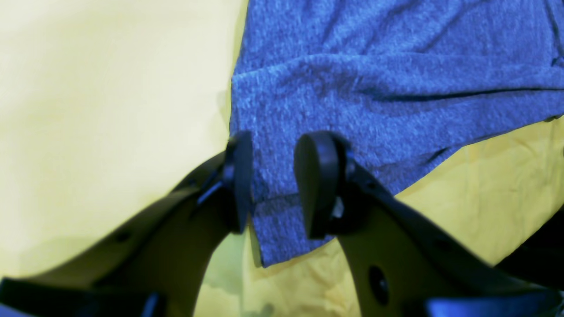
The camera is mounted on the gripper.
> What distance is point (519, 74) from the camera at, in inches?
11.6 in
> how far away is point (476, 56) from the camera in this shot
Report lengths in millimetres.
289 mm
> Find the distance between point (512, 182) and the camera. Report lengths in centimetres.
29.8 cm
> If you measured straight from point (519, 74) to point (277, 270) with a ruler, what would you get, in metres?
0.372 m
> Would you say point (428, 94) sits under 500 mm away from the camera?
yes
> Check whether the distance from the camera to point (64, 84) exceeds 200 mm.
no
